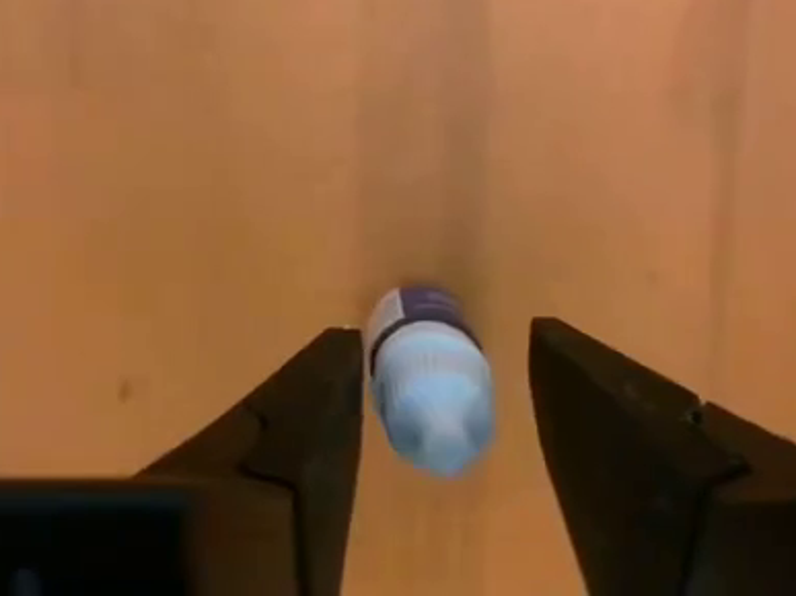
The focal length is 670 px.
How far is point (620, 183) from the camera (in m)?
0.118
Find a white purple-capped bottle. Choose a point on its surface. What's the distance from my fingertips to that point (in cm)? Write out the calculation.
Where the fingertips would meet: pixel (450, 343), depth ≈ 10.9 cm
White purple-capped bottle: pixel (432, 391), depth ≈ 9.3 cm
Ahead = object depth - fingertip depth = 9.3 - 10.9 = -1.6 cm
Right of the fingertips ≈ -0.4 cm
Down from the fingertips ≈ 0.4 cm
Straight-line distance = sqrt(ahead^2 + right^2 + down^2) = sqrt((-1.6)^2 + (-0.4)^2 + 0.4^2) = 1.7 cm
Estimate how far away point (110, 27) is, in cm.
11.0
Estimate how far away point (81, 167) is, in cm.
11.3
